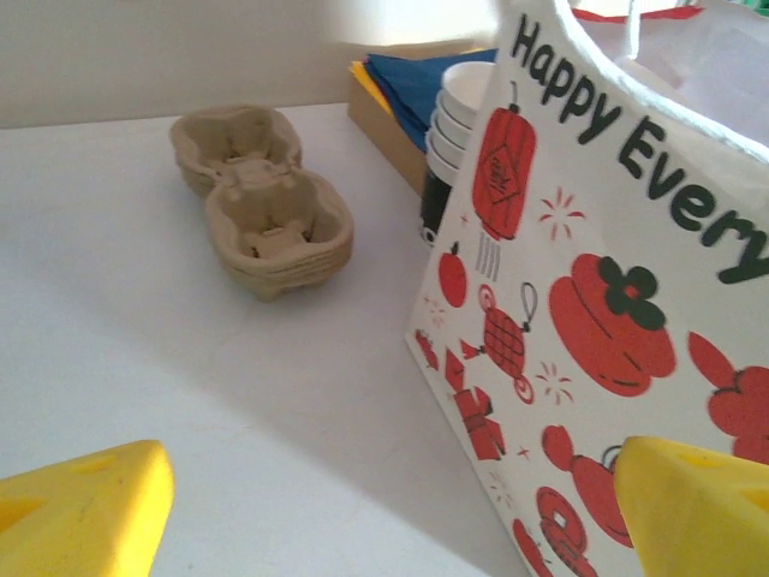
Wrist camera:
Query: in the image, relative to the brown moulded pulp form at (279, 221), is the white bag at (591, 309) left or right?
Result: right
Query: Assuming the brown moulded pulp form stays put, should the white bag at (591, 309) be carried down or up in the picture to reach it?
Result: up
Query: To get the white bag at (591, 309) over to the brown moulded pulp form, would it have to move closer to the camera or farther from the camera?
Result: farther
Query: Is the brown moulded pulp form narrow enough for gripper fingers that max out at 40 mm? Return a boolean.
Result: false
